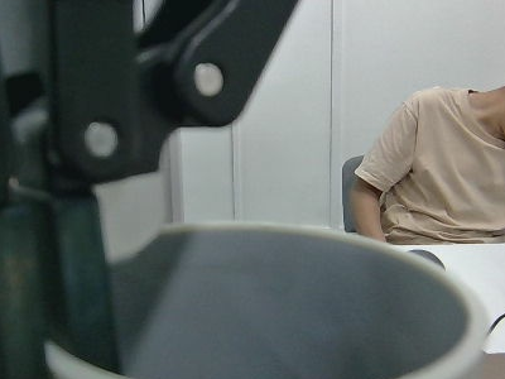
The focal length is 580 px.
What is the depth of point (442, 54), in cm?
244.6
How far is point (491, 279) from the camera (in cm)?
112.6
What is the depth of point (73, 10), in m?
0.097
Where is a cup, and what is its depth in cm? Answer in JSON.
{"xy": [294, 355], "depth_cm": 15.3}
